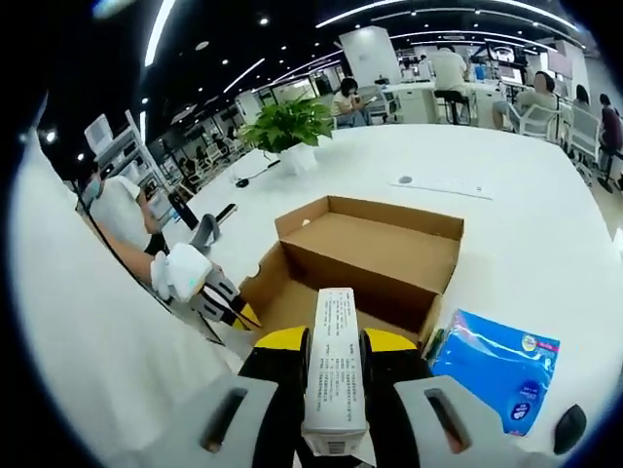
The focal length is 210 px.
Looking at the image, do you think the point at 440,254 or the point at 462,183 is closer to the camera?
the point at 440,254

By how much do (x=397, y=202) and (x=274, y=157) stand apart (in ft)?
2.077

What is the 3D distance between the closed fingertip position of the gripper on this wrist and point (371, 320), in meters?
0.160

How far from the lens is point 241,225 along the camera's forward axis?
0.555 metres

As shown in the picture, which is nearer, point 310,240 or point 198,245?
point 310,240

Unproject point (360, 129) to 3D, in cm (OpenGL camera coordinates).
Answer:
(13.5, 43.6, -73.7)

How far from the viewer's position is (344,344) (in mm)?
92

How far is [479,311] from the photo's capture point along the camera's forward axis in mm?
217

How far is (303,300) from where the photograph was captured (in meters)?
0.324

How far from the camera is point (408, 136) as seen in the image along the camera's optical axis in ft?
1.910

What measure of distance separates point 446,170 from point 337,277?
0.378m

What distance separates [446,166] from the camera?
0.430m

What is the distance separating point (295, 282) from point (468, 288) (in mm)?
286

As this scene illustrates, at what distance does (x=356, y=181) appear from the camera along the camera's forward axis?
1.648 ft

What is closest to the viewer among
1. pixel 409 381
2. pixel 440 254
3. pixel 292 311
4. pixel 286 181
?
pixel 409 381

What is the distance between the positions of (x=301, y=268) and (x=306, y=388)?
278 millimetres

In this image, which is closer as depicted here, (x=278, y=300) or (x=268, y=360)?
(x=268, y=360)

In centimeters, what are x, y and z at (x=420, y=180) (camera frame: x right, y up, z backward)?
(21.5, 13.2, -42.9)

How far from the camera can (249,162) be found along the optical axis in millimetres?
927

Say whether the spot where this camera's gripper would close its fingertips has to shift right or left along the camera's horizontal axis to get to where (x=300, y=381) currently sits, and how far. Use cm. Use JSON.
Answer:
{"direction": "left", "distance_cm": 2.1}

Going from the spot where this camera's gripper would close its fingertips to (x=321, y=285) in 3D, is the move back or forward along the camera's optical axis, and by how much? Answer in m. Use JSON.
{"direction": "forward", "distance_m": 0.203}

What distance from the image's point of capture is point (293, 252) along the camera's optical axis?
0.322 metres

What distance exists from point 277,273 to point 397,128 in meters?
0.657

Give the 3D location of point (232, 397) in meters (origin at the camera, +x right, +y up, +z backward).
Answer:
(-0.033, -0.056, -0.050)

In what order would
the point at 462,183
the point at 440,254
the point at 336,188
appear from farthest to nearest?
the point at 336,188, the point at 462,183, the point at 440,254

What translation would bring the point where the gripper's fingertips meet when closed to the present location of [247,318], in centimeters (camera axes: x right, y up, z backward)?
(-13.0, -6.6, -14.8)

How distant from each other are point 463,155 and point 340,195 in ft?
1.202
